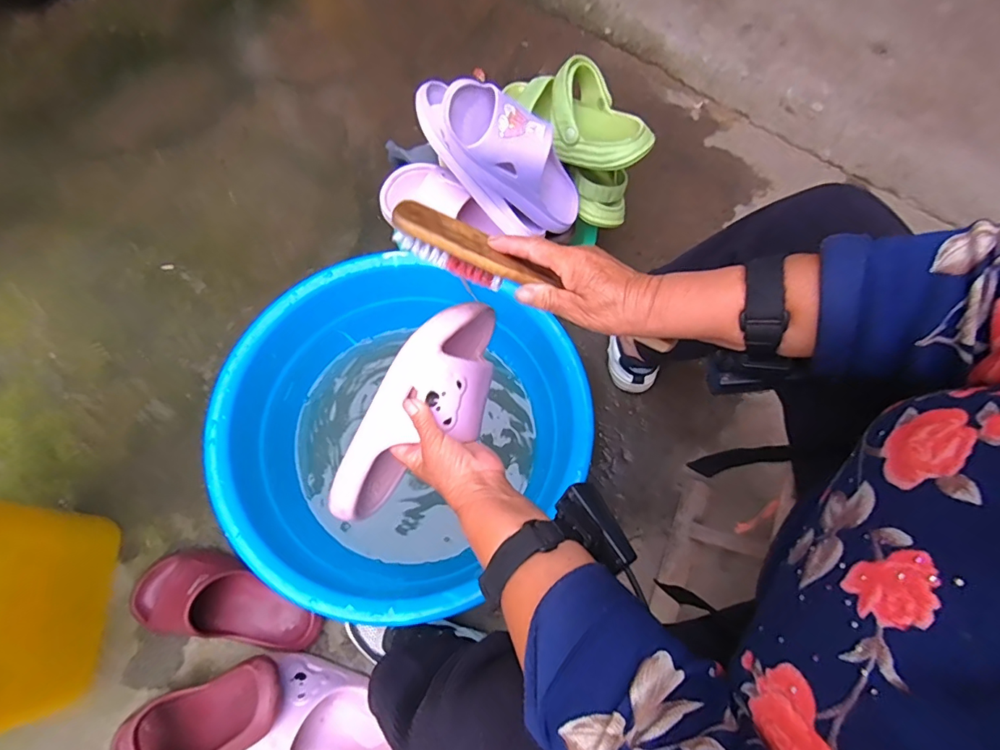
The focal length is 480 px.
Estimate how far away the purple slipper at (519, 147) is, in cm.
61.8
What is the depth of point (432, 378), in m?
0.428
